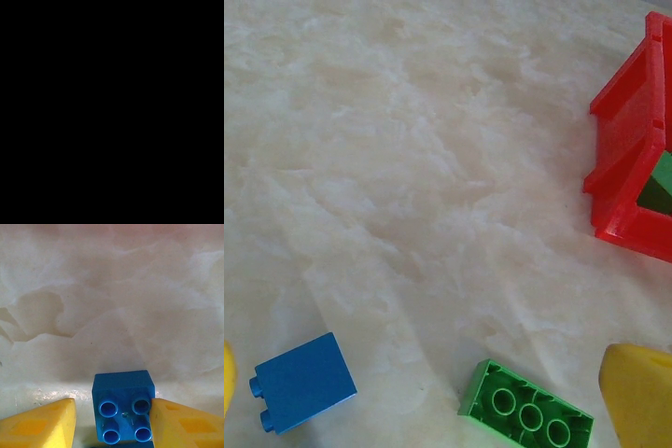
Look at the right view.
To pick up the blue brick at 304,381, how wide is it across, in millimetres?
38 millimeters.
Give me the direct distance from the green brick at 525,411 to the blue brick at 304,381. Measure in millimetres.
117 millimeters.
